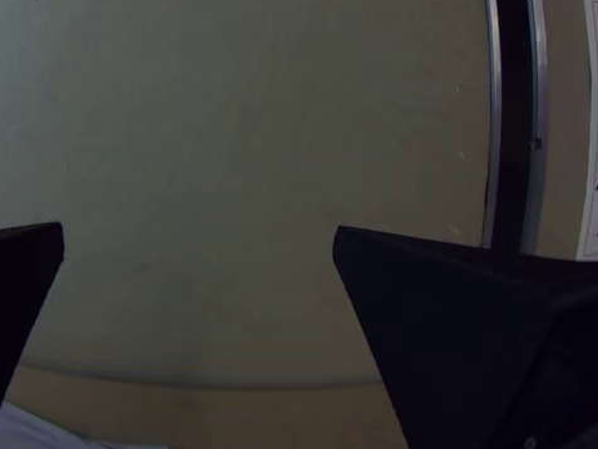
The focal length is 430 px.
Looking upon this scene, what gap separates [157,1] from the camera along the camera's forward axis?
18.69 inches

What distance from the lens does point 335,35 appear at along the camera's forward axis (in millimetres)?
519

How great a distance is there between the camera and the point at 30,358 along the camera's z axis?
22.19 inches

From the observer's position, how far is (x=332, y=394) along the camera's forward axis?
603 millimetres

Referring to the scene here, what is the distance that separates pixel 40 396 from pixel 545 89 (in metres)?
0.84

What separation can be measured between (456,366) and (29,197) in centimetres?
59.2

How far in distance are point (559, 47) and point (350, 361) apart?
1.879 ft

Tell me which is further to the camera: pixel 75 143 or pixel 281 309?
pixel 281 309

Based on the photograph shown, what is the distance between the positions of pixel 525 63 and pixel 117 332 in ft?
2.35

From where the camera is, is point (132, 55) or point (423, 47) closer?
point (132, 55)

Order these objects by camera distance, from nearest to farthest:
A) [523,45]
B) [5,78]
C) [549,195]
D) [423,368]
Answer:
[423,368] < [5,78] < [523,45] < [549,195]

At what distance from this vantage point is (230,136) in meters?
0.53

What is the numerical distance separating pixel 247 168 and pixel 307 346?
10.71 inches

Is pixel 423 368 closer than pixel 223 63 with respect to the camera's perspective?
Yes

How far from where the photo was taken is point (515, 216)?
61.2 cm

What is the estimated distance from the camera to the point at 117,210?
1.740ft

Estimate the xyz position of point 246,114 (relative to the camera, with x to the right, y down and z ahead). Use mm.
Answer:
(-65, -137, 525)

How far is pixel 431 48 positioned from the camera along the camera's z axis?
0.54 metres

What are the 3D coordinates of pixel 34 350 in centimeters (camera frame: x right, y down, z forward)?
(-38.9, 22.0, 56.3)

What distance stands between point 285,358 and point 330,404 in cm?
9.7

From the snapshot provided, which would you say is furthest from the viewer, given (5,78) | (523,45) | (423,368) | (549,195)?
(549,195)

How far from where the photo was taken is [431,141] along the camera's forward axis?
570mm

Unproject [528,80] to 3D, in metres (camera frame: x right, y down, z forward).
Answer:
(0.361, -0.189, 0.566)
